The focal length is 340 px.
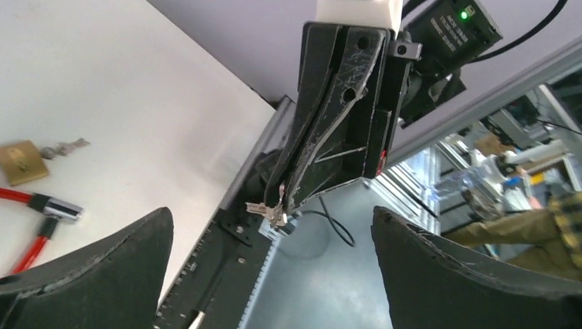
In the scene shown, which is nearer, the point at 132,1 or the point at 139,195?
the point at 139,195

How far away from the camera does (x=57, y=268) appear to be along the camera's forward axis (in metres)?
0.08

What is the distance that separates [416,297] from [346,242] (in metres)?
0.66

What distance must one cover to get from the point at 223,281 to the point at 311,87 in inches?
15.98

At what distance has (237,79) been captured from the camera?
77.8cm

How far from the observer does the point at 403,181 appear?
1.02 m

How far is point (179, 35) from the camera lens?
0.73 metres

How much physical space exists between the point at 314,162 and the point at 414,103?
0.17m

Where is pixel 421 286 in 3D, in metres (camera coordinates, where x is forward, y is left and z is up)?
(0.099, -0.038, -0.036)

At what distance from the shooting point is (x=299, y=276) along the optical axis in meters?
0.63

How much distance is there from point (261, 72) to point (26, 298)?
0.81 m

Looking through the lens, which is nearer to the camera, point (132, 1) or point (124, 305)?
point (124, 305)

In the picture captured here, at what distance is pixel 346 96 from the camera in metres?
0.21

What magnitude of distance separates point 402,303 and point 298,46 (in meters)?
0.72

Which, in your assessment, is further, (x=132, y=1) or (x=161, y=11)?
(x=161, y=11)

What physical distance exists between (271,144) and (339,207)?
0.22 metres

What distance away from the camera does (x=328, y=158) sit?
218 millimetres

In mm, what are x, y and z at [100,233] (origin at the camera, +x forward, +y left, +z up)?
(456, 267, -96)

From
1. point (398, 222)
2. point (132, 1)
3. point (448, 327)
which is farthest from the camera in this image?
point (132, 1)

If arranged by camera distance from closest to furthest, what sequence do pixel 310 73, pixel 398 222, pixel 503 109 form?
pixel 398 222
pixel 310 73
pixel 503 109

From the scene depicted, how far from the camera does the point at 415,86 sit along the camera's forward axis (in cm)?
30.3

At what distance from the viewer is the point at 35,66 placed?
0.51 m

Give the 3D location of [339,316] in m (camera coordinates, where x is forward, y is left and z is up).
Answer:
(0.639, -0.091, -0.290)
